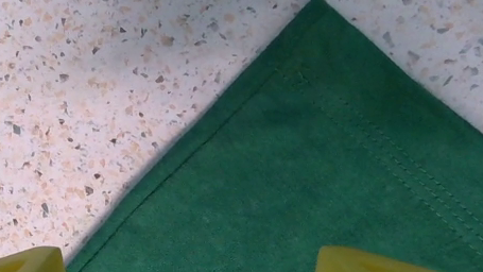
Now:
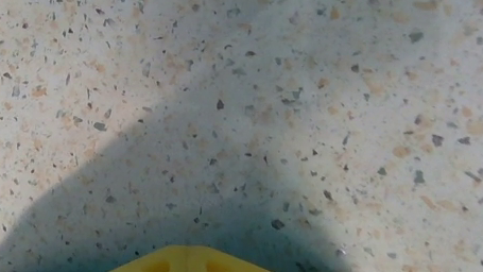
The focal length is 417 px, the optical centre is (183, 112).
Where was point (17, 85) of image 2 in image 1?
out of view
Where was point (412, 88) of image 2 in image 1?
out of view
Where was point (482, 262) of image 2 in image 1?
out of view
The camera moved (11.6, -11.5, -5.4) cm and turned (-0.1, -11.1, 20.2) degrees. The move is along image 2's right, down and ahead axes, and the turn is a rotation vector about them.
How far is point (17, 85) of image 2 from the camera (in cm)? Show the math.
Match in image 1: out of view, so can't triangulate
Depth by eye ≈ 15.4 cm
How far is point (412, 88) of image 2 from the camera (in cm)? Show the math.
Match in image 1: out of view, so can't triangulate
Depth by eye ≈ 10.4 cm
